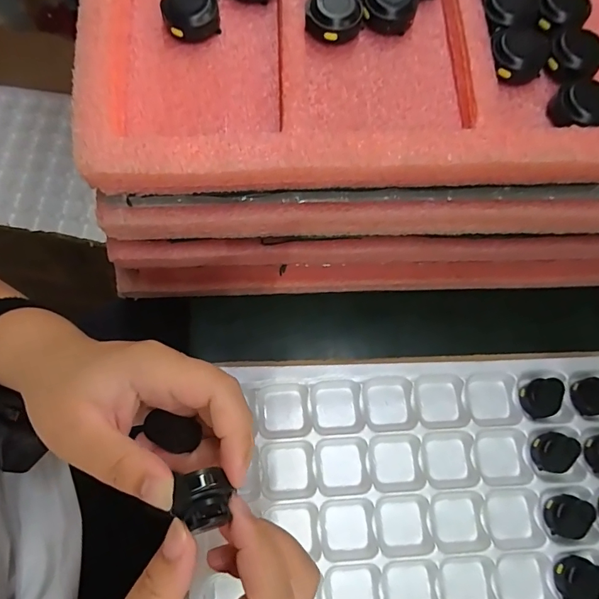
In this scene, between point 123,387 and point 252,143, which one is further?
point 252,143

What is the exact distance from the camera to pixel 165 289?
345mm

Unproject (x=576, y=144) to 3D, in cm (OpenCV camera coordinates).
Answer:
(13.4, -7.3, 22.2)

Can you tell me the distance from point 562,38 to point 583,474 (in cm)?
29.5

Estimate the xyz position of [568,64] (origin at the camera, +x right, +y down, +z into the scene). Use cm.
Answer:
(14.3, -12.3, 24.9)

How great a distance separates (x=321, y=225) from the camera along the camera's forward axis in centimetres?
25.3

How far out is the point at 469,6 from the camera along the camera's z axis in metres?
0.253

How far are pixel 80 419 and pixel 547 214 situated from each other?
272mm

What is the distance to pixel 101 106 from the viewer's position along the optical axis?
0.217 meters

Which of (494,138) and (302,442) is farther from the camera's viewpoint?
(302,442)

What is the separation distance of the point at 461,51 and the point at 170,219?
0.595 ft

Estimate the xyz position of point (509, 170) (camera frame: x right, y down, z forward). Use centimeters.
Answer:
(10.4, -6.2, 22.4)

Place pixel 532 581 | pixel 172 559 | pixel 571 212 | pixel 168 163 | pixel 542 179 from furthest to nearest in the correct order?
pixel 532 581, pixel 571 212, pixel 542 179, pixel 168 163, pixel 172 559

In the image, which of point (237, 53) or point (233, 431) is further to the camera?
point (237, 53)

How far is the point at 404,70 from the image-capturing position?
24.9cm

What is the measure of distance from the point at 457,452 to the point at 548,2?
0.294m

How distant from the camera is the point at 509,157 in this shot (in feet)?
0.709

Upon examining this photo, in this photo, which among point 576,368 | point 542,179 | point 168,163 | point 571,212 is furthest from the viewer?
point 576,368

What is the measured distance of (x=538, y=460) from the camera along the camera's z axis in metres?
0.325

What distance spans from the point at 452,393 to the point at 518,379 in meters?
0.054

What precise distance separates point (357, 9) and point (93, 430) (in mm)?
254

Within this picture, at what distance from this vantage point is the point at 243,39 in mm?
251

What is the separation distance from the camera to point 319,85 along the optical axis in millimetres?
242
